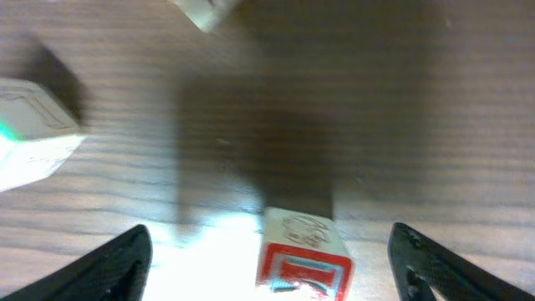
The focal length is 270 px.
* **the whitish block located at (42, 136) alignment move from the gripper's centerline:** 7.9 cm to the left / 3.6 cm up
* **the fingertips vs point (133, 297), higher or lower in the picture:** higher
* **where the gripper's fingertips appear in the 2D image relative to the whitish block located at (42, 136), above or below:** below
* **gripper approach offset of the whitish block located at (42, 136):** 1.6 cm
